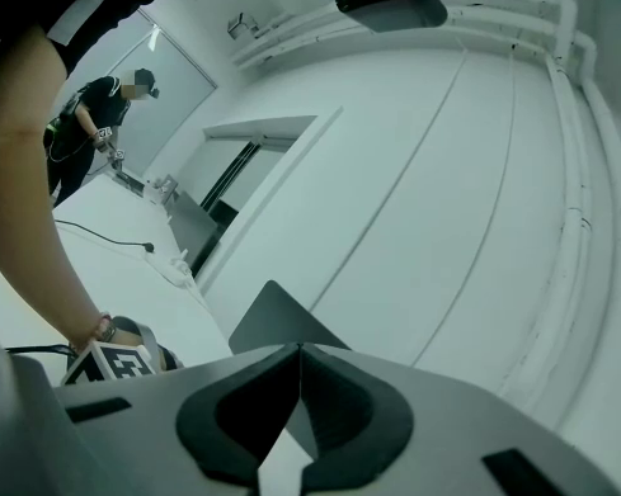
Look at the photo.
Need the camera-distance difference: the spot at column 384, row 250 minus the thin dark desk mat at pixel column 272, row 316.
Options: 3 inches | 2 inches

3 inches

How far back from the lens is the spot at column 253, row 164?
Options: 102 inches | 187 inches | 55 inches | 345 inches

55 inches

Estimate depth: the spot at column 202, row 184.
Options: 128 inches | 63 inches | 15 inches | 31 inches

63 inches

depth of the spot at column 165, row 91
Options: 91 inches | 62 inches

62 inches

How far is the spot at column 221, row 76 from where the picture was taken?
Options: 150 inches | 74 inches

74 inches

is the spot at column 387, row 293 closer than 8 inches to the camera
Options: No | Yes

No

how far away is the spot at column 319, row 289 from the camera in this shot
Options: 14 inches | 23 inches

23 inches

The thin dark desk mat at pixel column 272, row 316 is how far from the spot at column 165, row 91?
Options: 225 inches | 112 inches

112 inches

